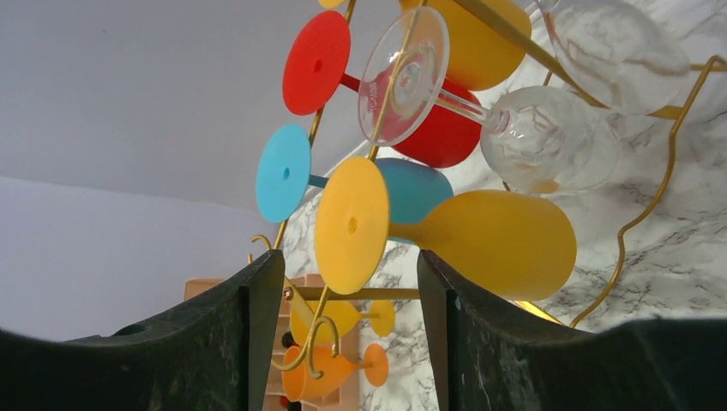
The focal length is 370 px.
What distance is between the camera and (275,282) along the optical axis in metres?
0.124

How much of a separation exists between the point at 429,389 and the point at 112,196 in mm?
890

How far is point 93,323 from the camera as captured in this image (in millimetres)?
830

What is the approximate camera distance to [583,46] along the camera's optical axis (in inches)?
9.36

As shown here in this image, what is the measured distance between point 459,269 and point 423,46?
0.433ft

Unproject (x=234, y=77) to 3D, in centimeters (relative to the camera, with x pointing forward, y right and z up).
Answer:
(62.1, -22.0, 21.9)

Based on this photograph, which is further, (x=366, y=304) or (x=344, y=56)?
(x=366, y=304)

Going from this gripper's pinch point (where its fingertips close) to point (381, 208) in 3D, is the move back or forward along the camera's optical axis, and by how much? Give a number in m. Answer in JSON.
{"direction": "forward", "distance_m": 0.034}

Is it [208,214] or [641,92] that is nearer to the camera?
[641,92]

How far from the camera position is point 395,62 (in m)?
0.196

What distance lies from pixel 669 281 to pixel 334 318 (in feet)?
1.424

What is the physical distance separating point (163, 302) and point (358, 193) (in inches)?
35.89

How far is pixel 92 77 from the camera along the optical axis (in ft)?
1.915

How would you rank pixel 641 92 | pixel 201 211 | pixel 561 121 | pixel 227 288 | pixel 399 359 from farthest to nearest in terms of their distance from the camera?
pixel 201 211, pixel 399 359, pixel 641 92, pixel 561 121, pixel 227 288

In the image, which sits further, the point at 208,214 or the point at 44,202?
the point at 208,214

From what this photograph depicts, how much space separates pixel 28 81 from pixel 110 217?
0.425 meters

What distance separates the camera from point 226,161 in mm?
872

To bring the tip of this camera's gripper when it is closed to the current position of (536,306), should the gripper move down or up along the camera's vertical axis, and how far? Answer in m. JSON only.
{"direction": "down", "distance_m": 0.100}

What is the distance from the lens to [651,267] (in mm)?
366

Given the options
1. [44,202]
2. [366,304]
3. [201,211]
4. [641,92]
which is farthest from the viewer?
[201,211]

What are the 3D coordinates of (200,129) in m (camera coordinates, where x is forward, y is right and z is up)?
(0.747, -0.334, 0.158)

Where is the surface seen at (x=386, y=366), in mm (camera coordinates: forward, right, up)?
(659, 37, -281)

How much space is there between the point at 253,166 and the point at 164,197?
0.304 metres

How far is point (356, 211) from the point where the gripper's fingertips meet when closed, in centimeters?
5.8

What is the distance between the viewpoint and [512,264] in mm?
239

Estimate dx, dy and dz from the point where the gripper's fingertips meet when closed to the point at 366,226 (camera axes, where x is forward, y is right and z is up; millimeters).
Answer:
(45, 6, 9)

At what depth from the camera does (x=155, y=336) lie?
0.212 ft
